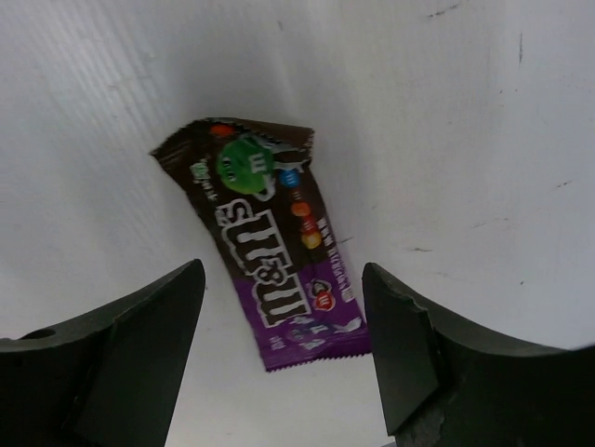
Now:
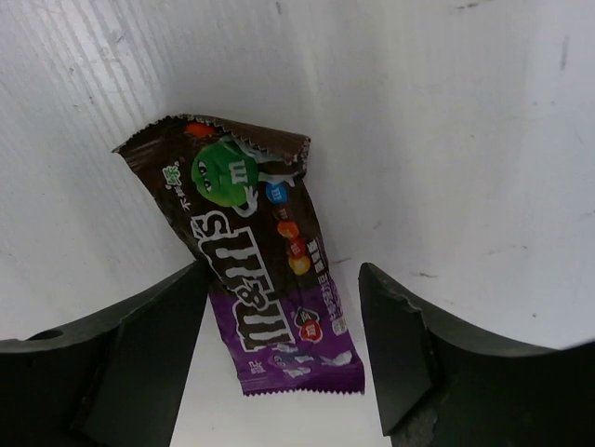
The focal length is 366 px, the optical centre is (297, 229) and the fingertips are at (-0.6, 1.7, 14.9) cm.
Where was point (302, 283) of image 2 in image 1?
[315, 256]
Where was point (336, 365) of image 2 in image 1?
[347, 331]
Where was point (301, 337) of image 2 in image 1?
[316, 307]
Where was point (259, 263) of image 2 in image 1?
[278, 241]
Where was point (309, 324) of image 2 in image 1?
[322, 295]
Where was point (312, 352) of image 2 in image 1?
[326, 321]
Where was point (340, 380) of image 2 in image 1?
[352, 346]
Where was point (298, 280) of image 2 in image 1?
[311, 254]
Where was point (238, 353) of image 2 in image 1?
[260, 331]
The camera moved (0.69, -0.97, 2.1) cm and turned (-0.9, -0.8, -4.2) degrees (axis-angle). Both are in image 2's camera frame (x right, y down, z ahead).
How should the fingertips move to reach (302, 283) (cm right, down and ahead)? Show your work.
Match in image 1: (315, 256)
Lens distortion: small
With the camera's turn undone = (315, 256) rotated by (0.9, 0.8, 4.2) degrees = (318, 252)
Shift in y = 252 − 283 = -31 px
Pixels from centre = 252 − 229 = 23 px
Depth = (focal length × move down − pixels from centre × move ahead) ÷ shift = (366 × (-0.97) − 23 × 2.1) ÷ (-31) = (-355.02 − 48.3) ÷ (-31) = -403.32 ÷ (-31) = 13.0 cm
Right of the camera = (x − centre x) × depth ÷ focal length = (302 − 297) × 13.0 ÷ 366 = 0.2 cm
Down from the camera = (y − centre y) × depth ÷ focal length = (283 − 229) × 13.0 ÷ 366 = 1.9 cm
From the fingertips = (right, down, depth) − fingertips = (0.2, 1.9, 13.0) − (-0.6, 1.7, 14.9) = (0.8, 0.2, -1.9) cm
Is that point where the fingertips would close? maybe
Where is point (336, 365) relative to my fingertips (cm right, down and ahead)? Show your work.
Match in image 1: (347, 331)
Lens distortion: small
With the camera's turn undone = (347, 331) rotated by (0.9, 0.8, 4.2) degrees = (345, 329)
Shift in y = 329 − 365 = -36 px
Pixels from centre = 329 − 229 = 100 px
Depth = (focal length × move down − pixels from centre × move ahead) ÷ shift = (366 × (-0.97) − 100 × 2.1) ÷ (-36) = (-355.02 − 210) ÷ (-36) = -565.02 ÷ (-36) = 15.7 cm
Right of the camera = (x − centre x) × depth ÷ focal length = (336 − 297) × 15.7 ÷ 366 = 1.7 cm
Down from the camera = (y − centre y) × depth ÷ focal length = (365 − 229) × 15.7 ÷ 366 = 5.8 cm
From the fingertips = (right, down, depth) − fingertips = (1.7, 5.8, 15.7) − (-0.6, 1.7, 14.9) = (2.3, 4.1, 0.8) cm
Is that point where the fingertips would close? no
